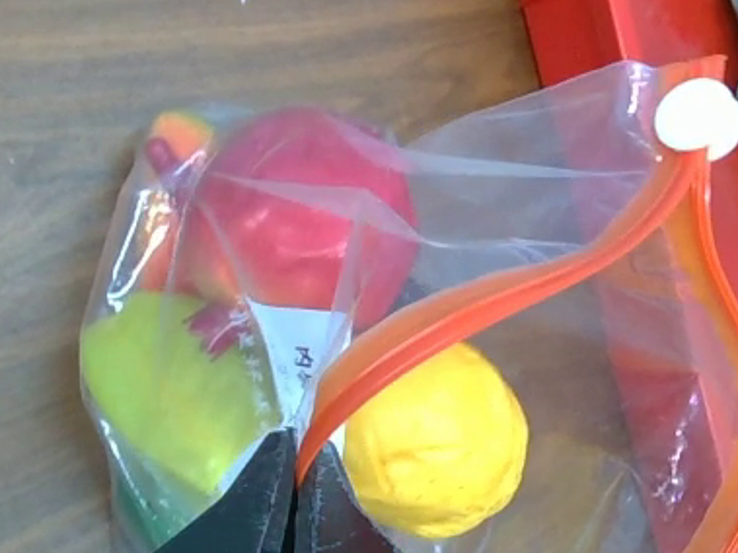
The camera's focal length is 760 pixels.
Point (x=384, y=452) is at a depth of 8.8 inches.
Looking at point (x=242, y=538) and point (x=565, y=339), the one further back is point (x=565, y=339).
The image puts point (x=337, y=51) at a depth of 15.4 inches.
